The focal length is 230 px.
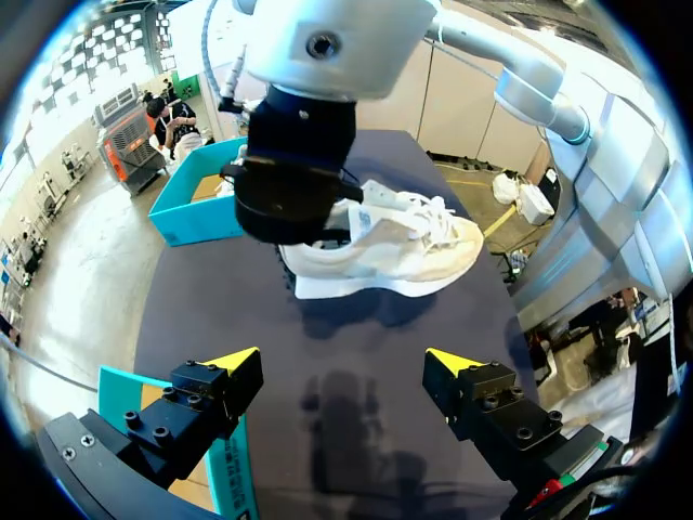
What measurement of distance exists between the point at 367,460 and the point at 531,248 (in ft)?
7.230

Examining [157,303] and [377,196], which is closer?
[377,196]

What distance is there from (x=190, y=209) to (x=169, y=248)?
7.89 inches

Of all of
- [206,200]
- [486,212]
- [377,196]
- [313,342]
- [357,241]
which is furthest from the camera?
[486,212]

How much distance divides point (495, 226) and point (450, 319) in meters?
1.764

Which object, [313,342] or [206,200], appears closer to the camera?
[313,342]

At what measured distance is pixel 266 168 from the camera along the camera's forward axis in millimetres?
131

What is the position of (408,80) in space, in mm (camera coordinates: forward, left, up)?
(1540, -595, 1706)

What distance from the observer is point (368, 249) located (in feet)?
0.792

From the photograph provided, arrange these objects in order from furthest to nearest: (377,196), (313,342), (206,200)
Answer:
(206,200), (313,342), (377,196)

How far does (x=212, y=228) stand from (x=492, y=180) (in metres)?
2.842

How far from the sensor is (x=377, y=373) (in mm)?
393

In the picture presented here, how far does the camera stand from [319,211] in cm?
13.1

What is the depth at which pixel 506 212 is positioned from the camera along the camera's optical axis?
1.864 meters

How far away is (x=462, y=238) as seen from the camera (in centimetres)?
28.0

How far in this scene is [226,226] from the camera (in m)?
0.540

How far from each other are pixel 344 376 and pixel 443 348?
0.207 meters

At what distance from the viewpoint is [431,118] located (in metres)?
1.852

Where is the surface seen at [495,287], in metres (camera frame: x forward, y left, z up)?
(0.497, -0.390, -0.057)

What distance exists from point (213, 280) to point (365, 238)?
0.440 meters

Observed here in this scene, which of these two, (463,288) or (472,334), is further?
(463,288)

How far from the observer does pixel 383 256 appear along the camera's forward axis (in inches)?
9.85

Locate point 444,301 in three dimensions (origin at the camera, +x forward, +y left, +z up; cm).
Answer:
(47.8, -22.6, -8.1)
